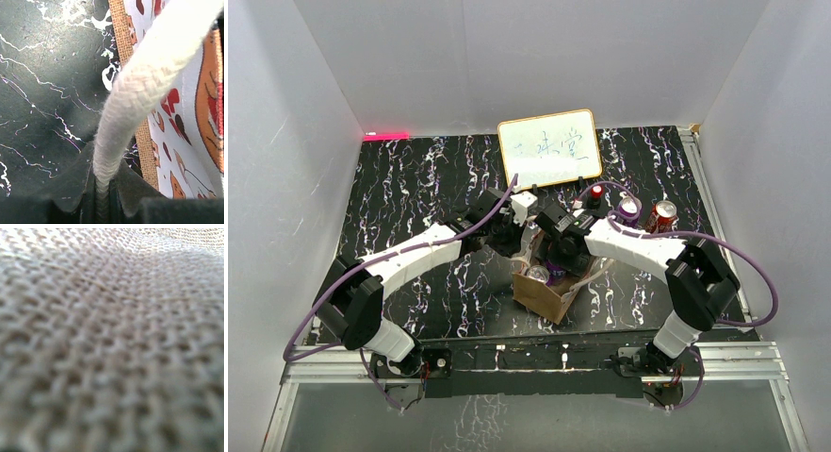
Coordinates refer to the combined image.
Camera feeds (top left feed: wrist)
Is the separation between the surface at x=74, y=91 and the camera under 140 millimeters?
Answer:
no
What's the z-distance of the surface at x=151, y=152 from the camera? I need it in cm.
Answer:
around 23.6 centimeters
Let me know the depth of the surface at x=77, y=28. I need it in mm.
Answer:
around 220 millimeters
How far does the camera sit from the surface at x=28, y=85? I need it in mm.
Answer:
around 220 millimeters
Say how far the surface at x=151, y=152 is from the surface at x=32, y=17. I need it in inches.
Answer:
around 5.8 inches
